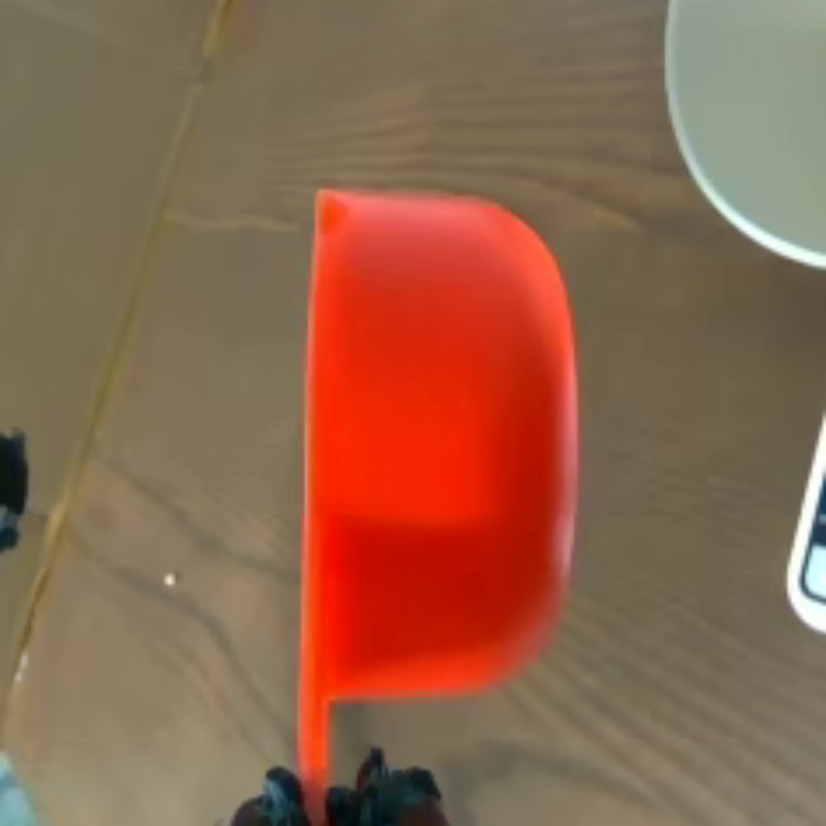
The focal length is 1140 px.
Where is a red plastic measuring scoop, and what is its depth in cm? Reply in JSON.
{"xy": [442, 400], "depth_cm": 9.4}
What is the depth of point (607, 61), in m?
0.456
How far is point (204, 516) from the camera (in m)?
0.694
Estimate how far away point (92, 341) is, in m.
0.941
